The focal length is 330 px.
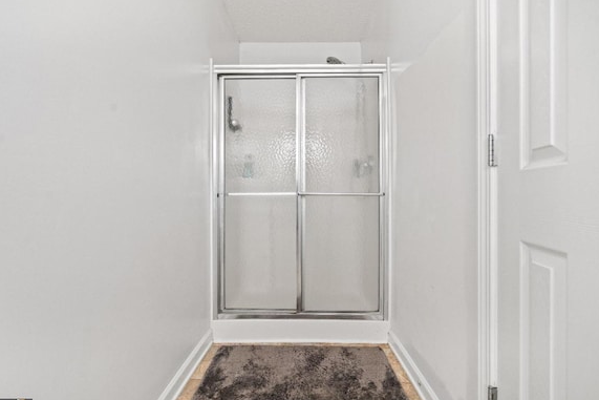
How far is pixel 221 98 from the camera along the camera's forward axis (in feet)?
7.16

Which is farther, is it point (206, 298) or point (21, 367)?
point (206, 298)

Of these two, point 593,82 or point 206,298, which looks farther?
point 206,298

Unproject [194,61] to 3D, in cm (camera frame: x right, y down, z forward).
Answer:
(-58, -76, 179)

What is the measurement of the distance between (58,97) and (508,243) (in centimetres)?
124

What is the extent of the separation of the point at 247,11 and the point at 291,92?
89 cm

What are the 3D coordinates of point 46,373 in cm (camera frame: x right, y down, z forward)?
(-60, 41, 78)

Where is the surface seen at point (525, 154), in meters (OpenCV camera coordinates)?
(0.58, -0.12, 0.84)

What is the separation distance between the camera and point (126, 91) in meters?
1.09

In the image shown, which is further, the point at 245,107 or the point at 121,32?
the point at 245,107

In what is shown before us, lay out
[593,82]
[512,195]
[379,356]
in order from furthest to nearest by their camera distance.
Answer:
[379,356]
[512,195]
[593,82]

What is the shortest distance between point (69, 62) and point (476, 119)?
3.83ft

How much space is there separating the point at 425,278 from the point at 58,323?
52.9 inches

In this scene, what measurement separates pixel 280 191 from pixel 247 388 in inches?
45.5

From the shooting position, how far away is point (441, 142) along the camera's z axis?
1.29m

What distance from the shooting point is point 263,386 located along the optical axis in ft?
5.13

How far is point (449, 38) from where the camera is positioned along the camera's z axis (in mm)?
1182

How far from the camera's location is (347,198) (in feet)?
7.24

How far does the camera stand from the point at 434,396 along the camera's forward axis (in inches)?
53.0

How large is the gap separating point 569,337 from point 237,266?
72.1 inches

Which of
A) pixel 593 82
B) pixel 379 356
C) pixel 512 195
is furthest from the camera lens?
pixel 379 356

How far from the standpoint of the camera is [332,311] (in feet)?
7.14

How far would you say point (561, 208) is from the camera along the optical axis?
2.33ft
